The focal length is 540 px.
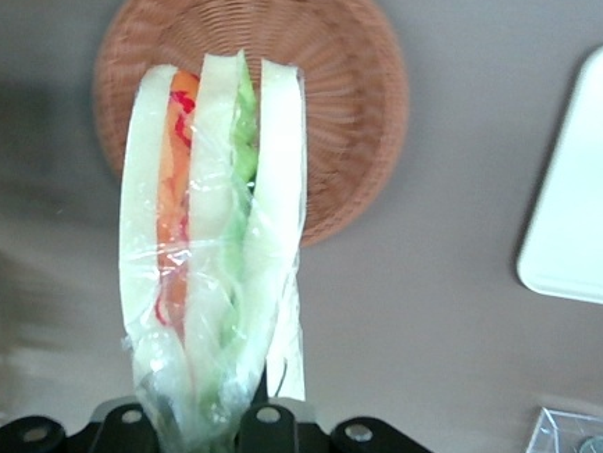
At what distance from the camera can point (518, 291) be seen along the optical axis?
24.59 inches

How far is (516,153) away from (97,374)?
0.571 metres

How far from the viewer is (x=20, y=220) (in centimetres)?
61.6

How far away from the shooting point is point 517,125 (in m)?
0.552

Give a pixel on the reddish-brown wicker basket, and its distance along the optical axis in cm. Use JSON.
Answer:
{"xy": [356, 66], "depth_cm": 51.3}

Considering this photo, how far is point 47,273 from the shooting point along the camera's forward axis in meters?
0.642

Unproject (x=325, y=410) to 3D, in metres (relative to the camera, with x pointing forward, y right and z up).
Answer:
(0.702, 0.029, -0.233)

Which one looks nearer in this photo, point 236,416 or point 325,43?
point 236,416

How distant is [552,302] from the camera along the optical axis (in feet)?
2.061

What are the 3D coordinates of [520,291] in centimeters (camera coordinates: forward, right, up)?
(62.4, 24.2, -7.1)

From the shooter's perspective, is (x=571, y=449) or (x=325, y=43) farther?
(x=571, y=449)

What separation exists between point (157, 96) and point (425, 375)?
0.600 m

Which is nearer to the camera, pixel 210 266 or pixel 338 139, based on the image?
pixel 210 266

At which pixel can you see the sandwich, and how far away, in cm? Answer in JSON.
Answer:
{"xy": [213, 260], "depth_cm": 12.7}

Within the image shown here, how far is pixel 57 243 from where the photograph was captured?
24.63 inches

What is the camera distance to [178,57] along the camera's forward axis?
1.729 feet

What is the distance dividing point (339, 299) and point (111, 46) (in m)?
0.370

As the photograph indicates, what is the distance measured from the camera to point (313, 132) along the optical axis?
55.0 centimetres

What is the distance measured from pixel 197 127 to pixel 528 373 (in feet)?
2.076
